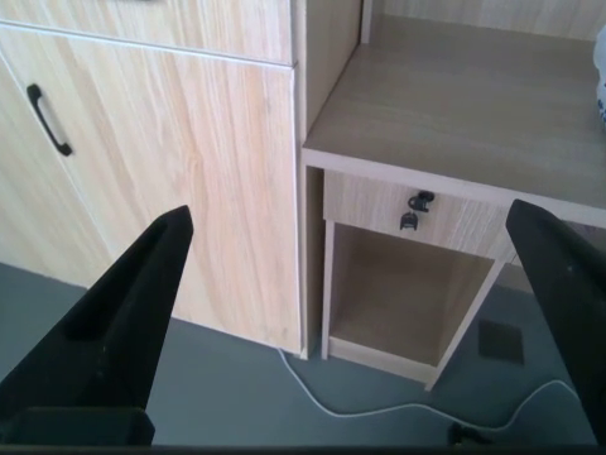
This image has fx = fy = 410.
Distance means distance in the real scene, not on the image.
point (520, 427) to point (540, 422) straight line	5.5 cm.
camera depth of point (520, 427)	99.8 cm.
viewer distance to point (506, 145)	56.4 cm.
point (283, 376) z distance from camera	109.5 cm.
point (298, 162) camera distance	58.6 cm.
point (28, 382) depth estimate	7.3 cm.
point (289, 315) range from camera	92.1 cm.
